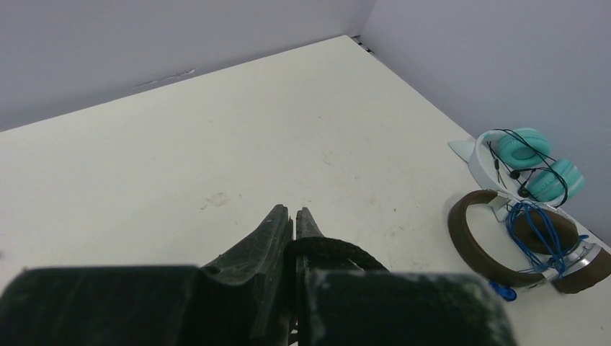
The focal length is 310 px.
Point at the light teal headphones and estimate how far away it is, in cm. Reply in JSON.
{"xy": [524, 149], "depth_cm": 58.8}
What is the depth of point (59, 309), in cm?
3.1
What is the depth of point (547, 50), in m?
0.55
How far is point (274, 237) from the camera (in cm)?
10.1
